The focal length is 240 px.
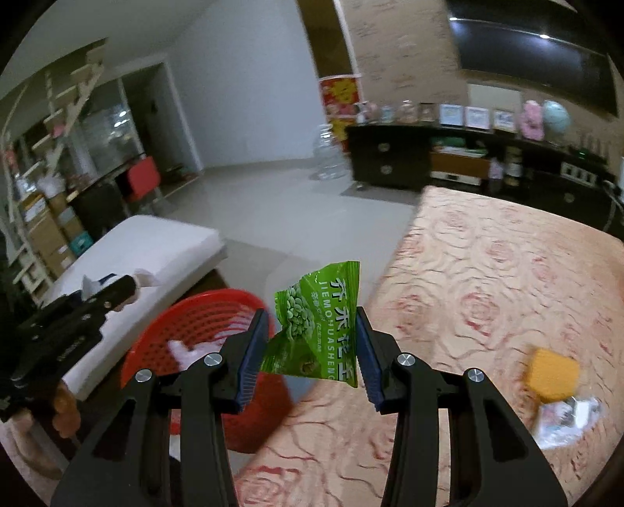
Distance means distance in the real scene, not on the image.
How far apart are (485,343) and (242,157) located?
294.0 cm

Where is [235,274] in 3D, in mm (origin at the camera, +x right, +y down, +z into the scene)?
(-358, 83, 1120)

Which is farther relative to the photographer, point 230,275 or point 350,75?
point 350,75

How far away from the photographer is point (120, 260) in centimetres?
54.7

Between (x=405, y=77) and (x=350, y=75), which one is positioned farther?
(x=350, y=75)

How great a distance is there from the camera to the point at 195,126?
2.78 metres

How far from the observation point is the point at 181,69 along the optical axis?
2183 mm

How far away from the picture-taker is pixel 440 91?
1121 millimetres

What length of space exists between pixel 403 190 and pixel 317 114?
101.3 cm

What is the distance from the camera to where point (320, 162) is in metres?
1.80

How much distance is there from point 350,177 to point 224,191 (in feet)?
4.15

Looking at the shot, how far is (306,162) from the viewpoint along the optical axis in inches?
85.26

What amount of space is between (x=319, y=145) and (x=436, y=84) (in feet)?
3.28

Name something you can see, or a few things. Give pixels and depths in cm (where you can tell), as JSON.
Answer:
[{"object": "table", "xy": [488, 273], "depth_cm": 29.3}, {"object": "green snack packet", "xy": [320, 324], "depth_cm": 10.4}, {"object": "orange sponge", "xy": [549, 369]}, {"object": "clear wrapper", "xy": [565, 417]}]

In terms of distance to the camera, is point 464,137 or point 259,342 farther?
point 464,137

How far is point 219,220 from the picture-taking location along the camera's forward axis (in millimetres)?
1700

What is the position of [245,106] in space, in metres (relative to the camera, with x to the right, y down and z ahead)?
(-0.674, -1.586, 2.121)

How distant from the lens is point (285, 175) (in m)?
2.12
